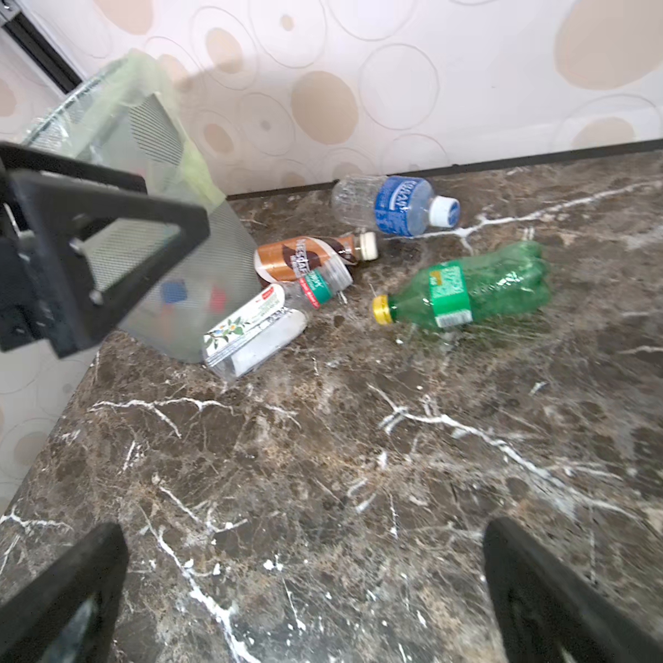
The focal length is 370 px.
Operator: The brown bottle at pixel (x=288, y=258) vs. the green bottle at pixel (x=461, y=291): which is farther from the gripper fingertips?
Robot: brown bottle
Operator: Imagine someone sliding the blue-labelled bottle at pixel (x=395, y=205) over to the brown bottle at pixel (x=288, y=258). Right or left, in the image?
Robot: left
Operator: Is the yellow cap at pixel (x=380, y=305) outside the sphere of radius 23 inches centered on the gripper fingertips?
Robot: no
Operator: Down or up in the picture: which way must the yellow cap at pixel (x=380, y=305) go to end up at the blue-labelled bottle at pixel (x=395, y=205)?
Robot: up
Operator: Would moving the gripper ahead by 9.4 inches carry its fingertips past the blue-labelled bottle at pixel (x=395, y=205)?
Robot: no
